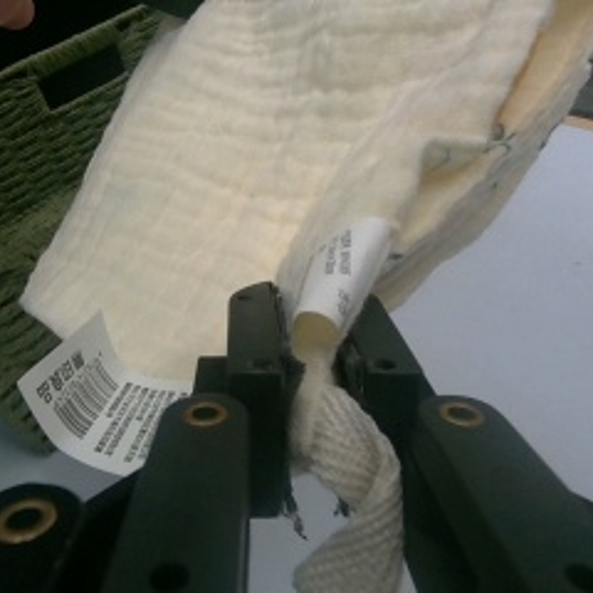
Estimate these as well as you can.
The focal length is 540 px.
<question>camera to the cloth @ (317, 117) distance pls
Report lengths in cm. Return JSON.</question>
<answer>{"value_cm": 14.9}</answer>
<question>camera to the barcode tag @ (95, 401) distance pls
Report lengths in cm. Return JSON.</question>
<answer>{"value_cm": 13.8}</answer>
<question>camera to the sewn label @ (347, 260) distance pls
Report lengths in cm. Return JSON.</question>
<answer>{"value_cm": 9.5}</answer>
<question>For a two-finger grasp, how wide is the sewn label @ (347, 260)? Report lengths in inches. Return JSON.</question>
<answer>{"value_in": 0.5}</answer>
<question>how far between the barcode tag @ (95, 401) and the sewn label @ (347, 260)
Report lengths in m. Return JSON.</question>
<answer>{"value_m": 0.079}</answer>
